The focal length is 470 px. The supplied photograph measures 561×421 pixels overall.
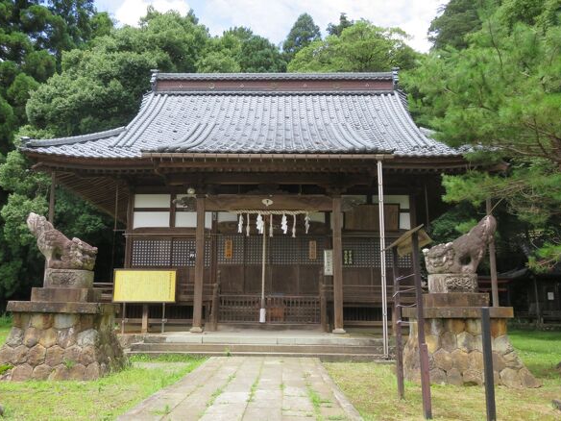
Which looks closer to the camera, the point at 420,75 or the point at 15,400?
the point at 15,400

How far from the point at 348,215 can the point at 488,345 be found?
7.87m

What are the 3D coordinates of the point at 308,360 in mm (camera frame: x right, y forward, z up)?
(475, 7909, -2522)

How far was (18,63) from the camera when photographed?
23.2 meters

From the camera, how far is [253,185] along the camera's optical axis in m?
12.2

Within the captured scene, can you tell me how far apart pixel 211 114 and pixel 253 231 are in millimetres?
4845

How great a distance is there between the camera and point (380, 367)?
321 inches

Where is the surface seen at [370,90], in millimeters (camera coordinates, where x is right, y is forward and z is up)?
(3122, 16435, 4160)

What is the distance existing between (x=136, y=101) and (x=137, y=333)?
13.6 metres

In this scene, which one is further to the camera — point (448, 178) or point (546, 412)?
point (448, 178)

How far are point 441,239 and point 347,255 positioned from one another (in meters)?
9.37

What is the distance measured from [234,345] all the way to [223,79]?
1067 cm

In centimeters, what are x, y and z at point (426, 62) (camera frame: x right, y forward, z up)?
(232, 752, 234)

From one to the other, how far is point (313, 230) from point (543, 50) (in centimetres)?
670

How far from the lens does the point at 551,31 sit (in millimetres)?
6815

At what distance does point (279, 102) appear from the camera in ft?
52.7

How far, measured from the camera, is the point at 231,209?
1071 centimetres

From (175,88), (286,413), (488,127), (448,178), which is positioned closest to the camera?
(286,413)

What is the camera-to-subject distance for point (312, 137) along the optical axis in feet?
39.3

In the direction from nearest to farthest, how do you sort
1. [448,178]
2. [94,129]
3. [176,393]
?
[176,393] → [448,178] → [94,129]

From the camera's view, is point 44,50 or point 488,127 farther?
point 44,50

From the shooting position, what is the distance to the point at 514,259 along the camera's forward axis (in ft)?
82.0

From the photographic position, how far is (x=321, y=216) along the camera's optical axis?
12.3 metres
